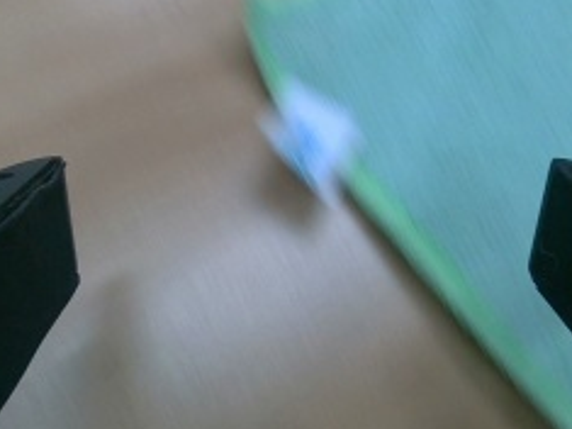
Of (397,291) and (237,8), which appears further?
(237,8)

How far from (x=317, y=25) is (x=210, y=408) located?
0.11 m

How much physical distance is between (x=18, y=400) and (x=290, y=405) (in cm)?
5.8

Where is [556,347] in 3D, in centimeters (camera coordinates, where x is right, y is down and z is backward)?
(6.2, 3.0, -12.4)

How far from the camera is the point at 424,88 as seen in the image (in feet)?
0.49

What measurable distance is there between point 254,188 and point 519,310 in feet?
0.23

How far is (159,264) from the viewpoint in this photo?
0.409ft

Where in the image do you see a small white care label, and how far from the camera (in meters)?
[310,137], 0.141 meters

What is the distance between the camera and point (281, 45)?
0.15 metres

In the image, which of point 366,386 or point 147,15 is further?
point 147,15

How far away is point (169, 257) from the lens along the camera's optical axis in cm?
12.6

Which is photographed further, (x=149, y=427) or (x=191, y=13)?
(x=191, y=13)

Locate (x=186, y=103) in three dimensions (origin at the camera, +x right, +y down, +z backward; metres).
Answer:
(-0.027, -0.030, -0.143)

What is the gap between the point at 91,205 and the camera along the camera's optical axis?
129 mm

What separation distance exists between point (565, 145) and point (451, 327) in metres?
0.06

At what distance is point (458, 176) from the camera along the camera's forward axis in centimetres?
14.0

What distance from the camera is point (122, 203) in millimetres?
130

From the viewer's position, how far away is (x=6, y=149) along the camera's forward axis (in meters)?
0.13
